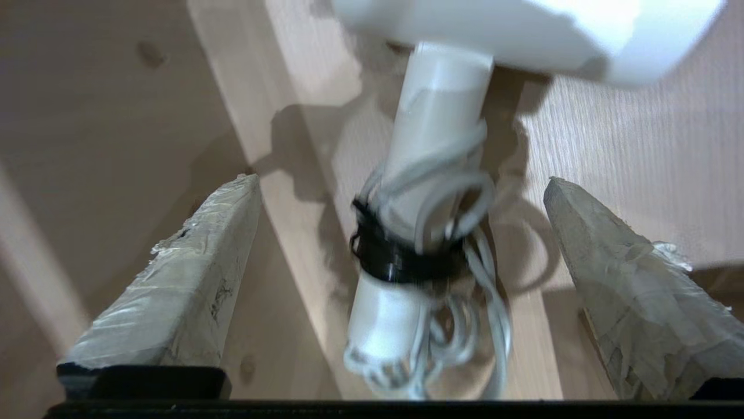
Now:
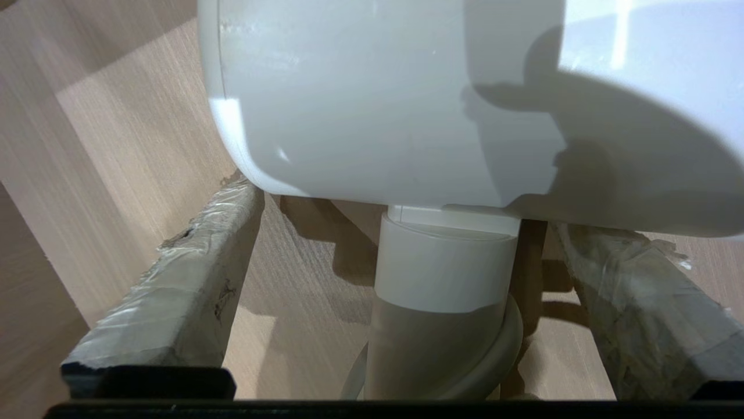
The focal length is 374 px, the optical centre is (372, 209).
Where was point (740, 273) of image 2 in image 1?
[741, 156]
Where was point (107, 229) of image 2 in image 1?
[279, 92]
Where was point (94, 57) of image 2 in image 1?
out of view
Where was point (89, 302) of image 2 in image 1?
[255, 148]
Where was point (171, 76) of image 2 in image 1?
out of view
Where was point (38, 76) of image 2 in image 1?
out of view
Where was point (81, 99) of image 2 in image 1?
out of view
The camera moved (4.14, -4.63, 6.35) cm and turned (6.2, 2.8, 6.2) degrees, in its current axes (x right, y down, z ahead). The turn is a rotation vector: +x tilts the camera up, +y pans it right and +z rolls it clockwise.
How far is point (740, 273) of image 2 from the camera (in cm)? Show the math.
Same point in image 1: (741, 156)
Lens distortion: small
Corrected for the turn = (741, 156) rotated by (-6.2, -2.8, -6.2) degrees = (697, 162)
Parallax in y = 162 - 273 = -111 px
Pixels from centre = 162 - 209 = -47 px
Depth = (focal length · move down - pixels from centre · move ahead) / parallax = (374 · (-4.63) - (-47) · 6.35) / (-111) = (-1731.62 - (-298.45)) / (-111) = -1433.17 / (-111) = 12.9 cm
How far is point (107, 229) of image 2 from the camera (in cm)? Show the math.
Same point in image 1: (279, 92)
Lens distortion: small
Corrected for the turn = (279, 92) rotated by (-6.2, -2.8, -6.2) degrees = (252, 145)
Parallax in x = 252 - 107 = 145 px
Pixels from centre = 252 - 372 = -120 px
Depth = (focal length · move right - pixels from centre · move ahead) / parallax = (374 · 4.14 - (-120) · 6.35) / 145 = (1548.36 - (-762)) / 145 = 2310.36 / 145 = 15.9 cm
